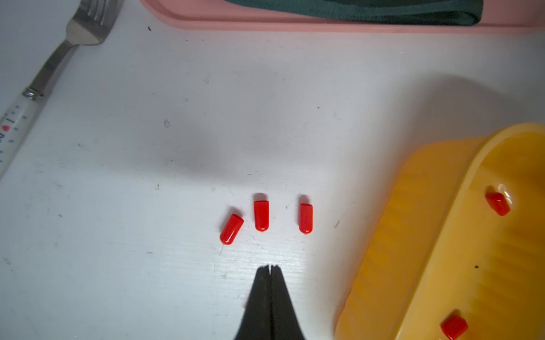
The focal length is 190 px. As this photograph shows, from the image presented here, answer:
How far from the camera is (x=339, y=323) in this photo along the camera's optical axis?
0.179 m

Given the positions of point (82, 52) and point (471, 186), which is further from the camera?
point (471, 186)

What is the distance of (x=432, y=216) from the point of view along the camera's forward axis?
0.130 metres

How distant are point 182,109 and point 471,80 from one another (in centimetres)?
26.8

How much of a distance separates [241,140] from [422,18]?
0.179m

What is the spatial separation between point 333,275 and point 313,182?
0.086m

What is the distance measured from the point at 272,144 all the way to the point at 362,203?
9.9 centimetres

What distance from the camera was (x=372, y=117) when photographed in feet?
0.567

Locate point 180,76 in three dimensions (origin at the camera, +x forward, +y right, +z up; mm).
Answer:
(149, -70, 66)

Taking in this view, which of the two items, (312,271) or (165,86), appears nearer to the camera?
(165,86)

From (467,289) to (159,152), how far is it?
326mm

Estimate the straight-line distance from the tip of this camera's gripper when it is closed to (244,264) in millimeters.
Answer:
82

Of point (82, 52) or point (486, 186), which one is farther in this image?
point (486, 186)

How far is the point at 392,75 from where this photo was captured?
17.2 centimetres

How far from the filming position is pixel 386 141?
0.579ft

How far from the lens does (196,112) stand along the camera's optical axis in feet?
0.501

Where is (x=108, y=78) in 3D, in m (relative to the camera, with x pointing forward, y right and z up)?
(0.142, -0.121, 0.061)

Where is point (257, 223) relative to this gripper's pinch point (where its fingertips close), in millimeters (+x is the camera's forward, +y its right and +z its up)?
(64, -11, 6)

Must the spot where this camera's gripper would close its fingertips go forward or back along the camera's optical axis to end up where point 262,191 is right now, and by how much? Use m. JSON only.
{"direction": "forward", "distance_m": 0.070}

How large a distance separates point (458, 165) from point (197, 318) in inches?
9.00

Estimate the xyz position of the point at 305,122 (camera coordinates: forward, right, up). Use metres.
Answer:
(0.165, 0.031, 0.036)

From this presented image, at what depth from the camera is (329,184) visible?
0.566 ft

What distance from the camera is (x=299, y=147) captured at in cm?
16.6

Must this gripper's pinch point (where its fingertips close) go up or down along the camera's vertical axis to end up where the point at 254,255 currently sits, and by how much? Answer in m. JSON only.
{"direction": "down", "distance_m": 0.023}

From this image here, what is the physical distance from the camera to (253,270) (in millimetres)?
170
